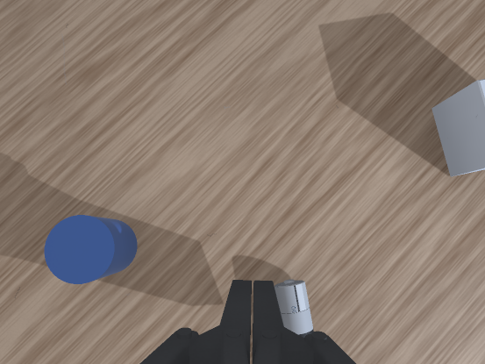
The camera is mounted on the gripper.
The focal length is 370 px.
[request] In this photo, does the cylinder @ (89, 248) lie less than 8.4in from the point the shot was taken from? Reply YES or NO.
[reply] YES.
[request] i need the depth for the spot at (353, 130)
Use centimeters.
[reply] 19.1cm.
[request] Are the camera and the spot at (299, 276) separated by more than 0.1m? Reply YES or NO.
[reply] YES.
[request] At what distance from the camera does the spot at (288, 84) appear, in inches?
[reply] 7.6in.
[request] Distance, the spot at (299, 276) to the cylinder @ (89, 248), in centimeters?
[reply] 9.6cm.
